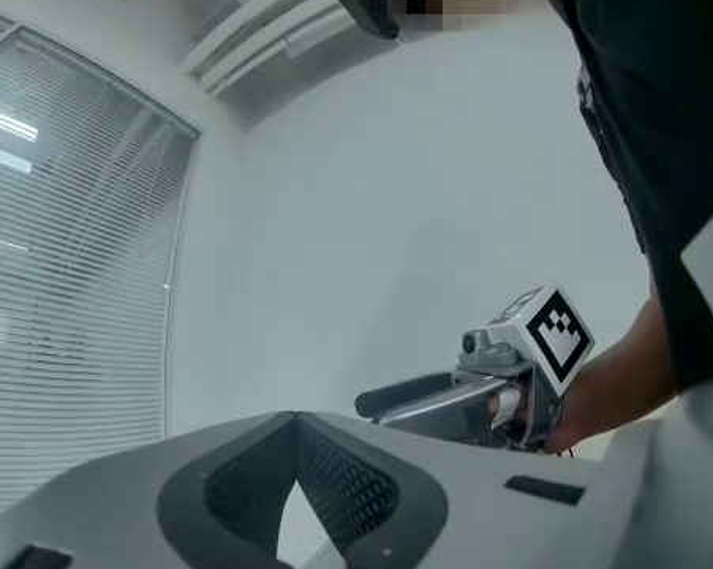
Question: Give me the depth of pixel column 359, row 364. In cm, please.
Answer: About 71.2 cm from the camera.

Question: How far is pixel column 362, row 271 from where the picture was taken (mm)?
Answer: About 791 mm from the camera.

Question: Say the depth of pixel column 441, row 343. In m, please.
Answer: The camera is 0.658 m from pixel column 441, row 343.

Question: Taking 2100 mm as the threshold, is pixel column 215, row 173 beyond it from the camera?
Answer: no

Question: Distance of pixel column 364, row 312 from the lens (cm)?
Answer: Pixel column 364, row 312 sits about 75.3 cm away.

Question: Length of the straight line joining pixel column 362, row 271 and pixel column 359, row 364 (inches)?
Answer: Around 11.7 in, point to point.

